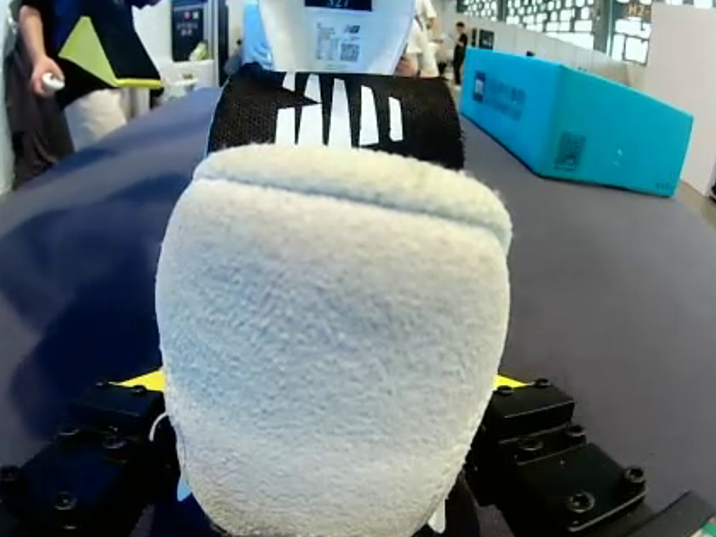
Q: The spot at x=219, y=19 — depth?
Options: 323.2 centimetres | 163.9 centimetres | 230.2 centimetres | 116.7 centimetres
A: 323.2 centimetres
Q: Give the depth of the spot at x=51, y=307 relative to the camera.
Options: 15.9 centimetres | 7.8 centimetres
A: 15.9 centimetres
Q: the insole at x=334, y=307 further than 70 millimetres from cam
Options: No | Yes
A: No
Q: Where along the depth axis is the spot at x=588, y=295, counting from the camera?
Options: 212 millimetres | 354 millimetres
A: 212 millimetres
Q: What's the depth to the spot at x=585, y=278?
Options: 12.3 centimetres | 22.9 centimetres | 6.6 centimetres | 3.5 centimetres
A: 22.9 centimetres
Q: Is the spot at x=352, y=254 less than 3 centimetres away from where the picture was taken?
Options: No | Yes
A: No
